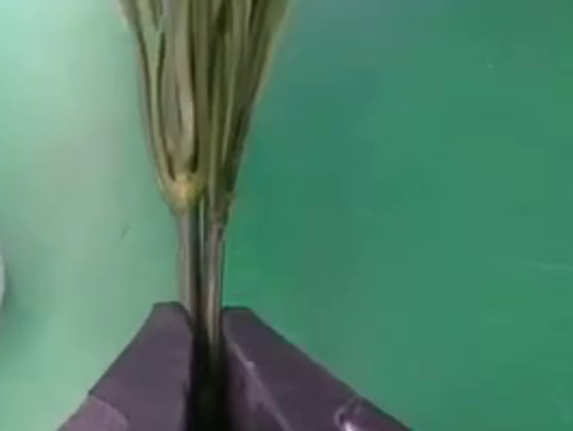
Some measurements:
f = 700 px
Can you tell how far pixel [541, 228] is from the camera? Maybe 23.7 cm.
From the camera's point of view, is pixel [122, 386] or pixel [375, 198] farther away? Pixel [375, 198] is further away.
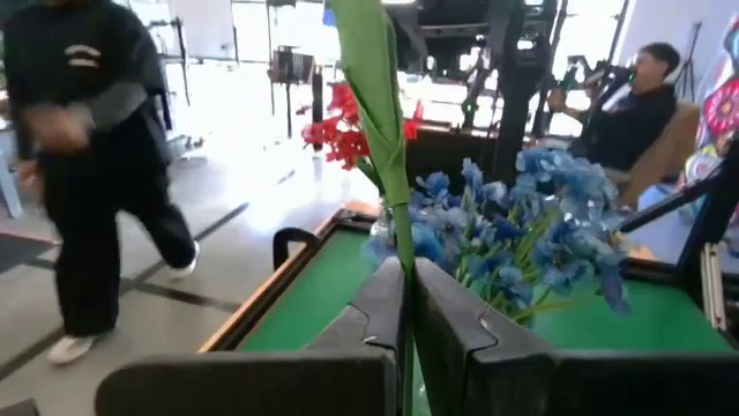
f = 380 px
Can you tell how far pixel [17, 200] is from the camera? Maybe 270.1 cm.
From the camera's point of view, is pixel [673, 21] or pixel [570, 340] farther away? Pixel [673, 21] is further away.
